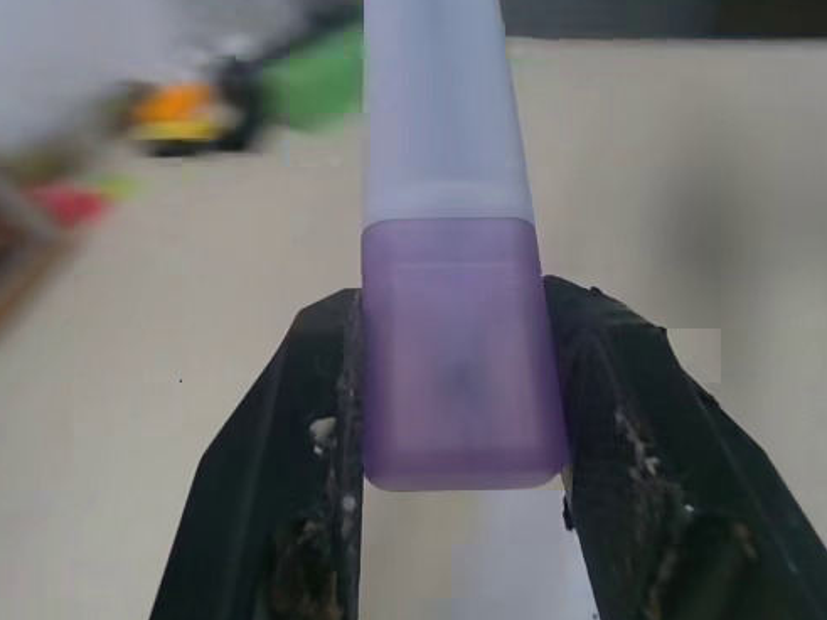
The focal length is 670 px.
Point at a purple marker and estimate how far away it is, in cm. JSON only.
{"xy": [462, 408], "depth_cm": 8.5}
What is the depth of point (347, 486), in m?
0.07
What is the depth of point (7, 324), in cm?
46.2
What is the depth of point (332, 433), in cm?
6.6
